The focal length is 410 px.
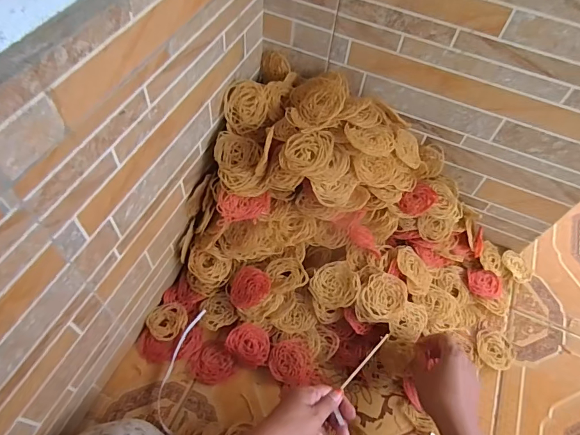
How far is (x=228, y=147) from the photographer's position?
0.526 m

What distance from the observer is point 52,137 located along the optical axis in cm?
28.9

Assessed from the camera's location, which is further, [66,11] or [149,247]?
[149,247]

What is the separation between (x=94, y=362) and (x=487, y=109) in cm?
58.4

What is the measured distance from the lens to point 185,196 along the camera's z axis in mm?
539

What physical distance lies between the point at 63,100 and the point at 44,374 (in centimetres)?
27.2

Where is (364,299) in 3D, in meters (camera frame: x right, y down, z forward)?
(0.101, 0.111, 0.547)

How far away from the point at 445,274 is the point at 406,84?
30.4 cm

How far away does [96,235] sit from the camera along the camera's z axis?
38.7 cm

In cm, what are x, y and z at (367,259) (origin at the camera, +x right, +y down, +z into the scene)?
(11.2, 6.1, 58.7)

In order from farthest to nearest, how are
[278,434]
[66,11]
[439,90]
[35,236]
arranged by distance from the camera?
[439,90] > [278,434] > [35,236] > [66,11]

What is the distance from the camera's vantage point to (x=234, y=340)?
560 mm

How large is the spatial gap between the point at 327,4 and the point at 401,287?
0.381 metres

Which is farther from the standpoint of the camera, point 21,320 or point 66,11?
point 21,320

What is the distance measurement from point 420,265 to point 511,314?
188 millimetres

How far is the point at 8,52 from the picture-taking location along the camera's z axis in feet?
0.832

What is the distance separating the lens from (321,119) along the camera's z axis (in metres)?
0.491

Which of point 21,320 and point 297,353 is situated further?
point 297,353

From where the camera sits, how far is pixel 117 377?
1.792 feet

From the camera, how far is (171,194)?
1.646 ft

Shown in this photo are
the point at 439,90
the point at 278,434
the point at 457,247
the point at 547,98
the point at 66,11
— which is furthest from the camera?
the point at 457,247

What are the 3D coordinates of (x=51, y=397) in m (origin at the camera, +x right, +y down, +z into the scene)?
(-0.248, 0.187, 0.422)

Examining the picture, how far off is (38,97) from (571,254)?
2.707 feet
